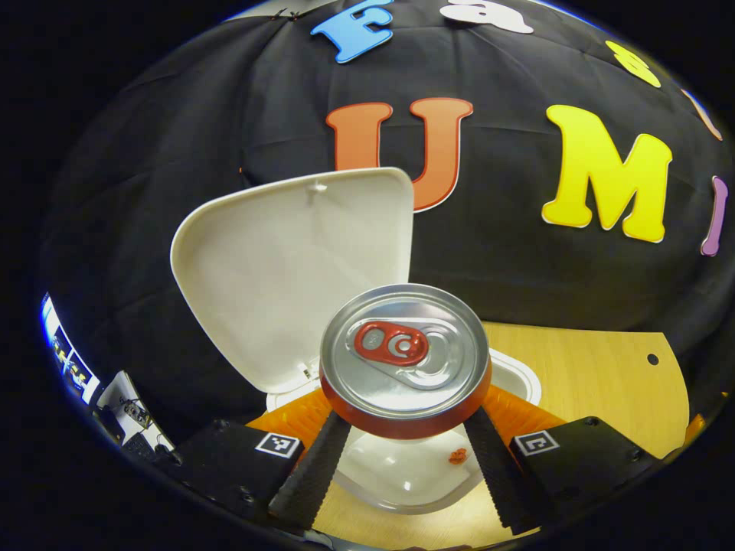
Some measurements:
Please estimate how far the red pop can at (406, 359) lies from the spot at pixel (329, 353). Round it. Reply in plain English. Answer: 0.03 m
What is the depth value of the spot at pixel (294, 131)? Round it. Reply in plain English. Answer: That's 0.48 m.
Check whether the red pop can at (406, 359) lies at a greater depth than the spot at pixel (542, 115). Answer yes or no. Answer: no
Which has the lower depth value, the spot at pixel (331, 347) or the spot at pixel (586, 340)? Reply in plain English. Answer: The spot at pixel (331, 347) sits closer.
